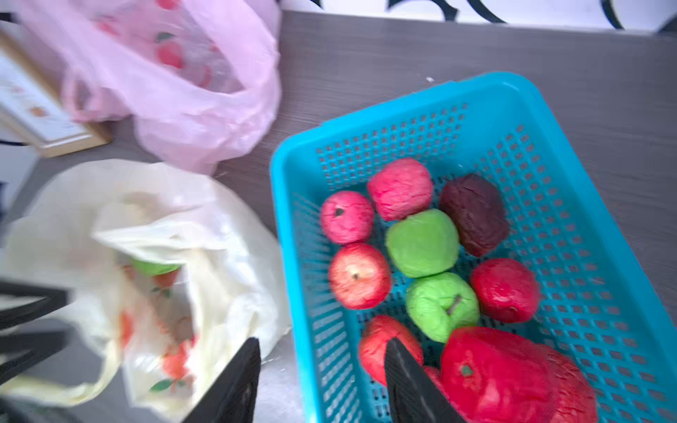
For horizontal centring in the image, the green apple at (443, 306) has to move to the left.
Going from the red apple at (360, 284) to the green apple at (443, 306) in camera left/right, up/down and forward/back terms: 0.078 meters to the right, 0.016 meters down and 0.015 meters back.
